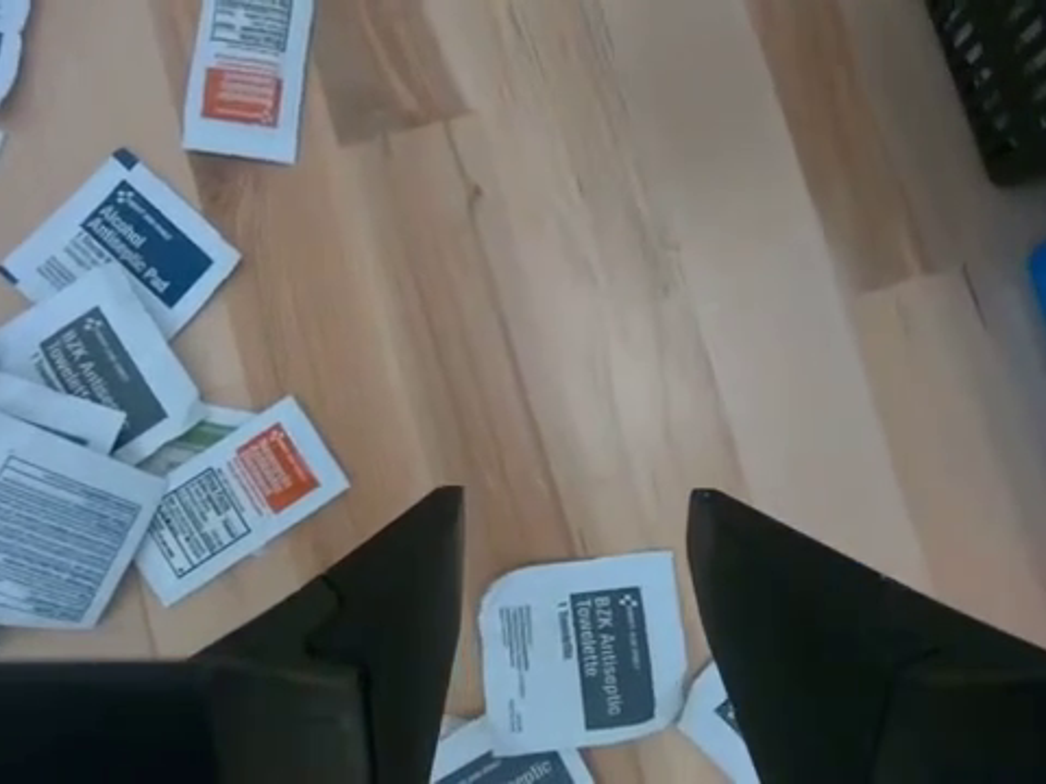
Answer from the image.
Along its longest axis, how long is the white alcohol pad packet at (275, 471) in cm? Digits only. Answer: 6
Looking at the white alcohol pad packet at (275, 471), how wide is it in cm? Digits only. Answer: 3
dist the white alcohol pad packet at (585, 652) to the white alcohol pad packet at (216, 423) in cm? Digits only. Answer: 12
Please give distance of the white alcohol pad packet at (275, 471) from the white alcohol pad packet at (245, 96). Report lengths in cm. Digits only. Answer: 11
